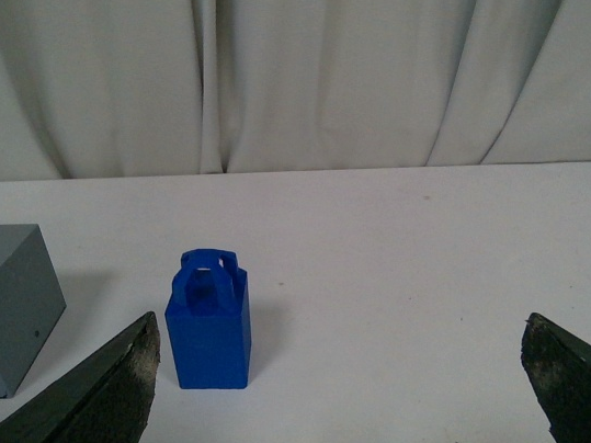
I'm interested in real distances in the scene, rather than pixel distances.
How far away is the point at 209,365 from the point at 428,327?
0.586 feet

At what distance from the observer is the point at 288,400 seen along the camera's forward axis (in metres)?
0.294

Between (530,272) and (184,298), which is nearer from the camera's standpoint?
(184,298)

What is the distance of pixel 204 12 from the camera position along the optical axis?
0.475 meters

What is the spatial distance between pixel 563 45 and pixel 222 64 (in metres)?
0.406

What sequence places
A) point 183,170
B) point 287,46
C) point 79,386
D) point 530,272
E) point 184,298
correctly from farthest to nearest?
point 183,170
point 287,46
point 530,272
point 184,298
point 79,386

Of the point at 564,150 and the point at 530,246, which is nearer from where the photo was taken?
the point at 530,246

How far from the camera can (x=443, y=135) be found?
601mm

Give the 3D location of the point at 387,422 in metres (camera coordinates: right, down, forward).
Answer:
(0.059, 0.130, 0.279)

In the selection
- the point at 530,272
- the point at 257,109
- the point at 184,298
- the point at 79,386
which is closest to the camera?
the point at 79,386

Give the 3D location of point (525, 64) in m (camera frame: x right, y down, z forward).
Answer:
(0.288, -0.197, 0.542)

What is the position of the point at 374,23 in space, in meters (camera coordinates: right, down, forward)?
(0.091, -0.229, 0.504)

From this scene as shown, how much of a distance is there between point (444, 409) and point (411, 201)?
307 millimetres

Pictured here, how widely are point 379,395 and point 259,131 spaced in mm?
386

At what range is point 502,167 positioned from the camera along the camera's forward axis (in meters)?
0.649

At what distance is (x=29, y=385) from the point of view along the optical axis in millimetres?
303

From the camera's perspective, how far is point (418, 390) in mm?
300

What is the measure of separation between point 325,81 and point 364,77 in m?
0.050

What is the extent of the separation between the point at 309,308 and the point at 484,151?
0.408 meters

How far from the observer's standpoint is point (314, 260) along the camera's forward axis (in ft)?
1.436

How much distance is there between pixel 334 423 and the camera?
27.8 centimetres

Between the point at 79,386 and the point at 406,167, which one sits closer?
the point at 79,386

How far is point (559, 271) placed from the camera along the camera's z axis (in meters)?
0.423
